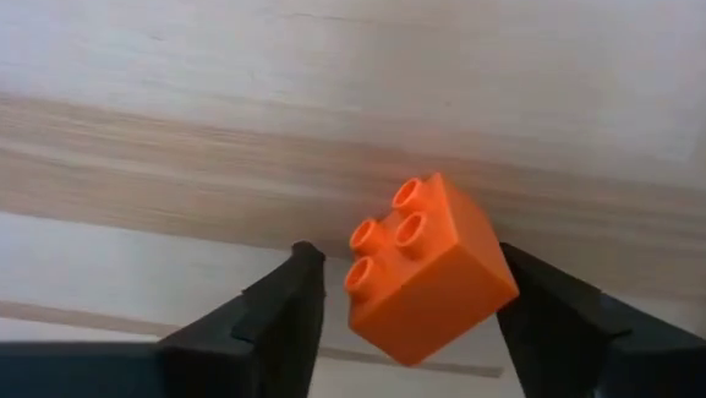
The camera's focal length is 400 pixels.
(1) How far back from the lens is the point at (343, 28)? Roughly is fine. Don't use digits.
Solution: nine centimetres
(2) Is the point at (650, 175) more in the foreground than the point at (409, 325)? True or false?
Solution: false
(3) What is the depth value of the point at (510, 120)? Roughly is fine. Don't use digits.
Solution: nine centimetres
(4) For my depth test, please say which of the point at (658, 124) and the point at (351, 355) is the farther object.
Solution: the point at (351, 355)
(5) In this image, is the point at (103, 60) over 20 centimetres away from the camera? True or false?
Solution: false
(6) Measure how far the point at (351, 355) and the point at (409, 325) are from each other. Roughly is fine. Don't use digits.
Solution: seven centimetres
